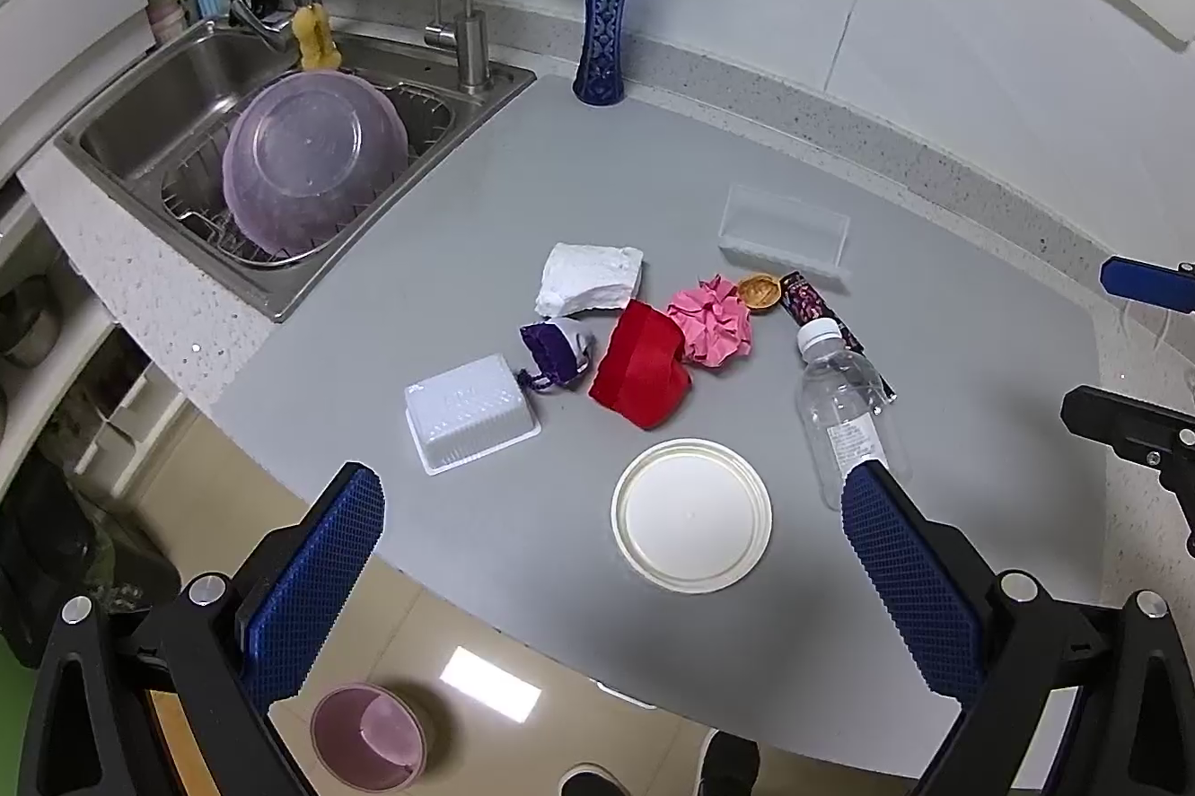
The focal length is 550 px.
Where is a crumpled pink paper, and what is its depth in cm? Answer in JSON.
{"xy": [710, 321], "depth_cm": 36.3}
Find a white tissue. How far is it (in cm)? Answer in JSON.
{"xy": [589, 281], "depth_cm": 38.0}
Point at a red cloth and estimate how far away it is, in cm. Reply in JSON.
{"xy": [641, 366], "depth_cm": 32.3}
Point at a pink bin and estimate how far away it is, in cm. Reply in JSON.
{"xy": [369, 737], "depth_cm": 75.2}
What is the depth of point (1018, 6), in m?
0.34
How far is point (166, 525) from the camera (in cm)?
95.4
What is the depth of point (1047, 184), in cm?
44.4
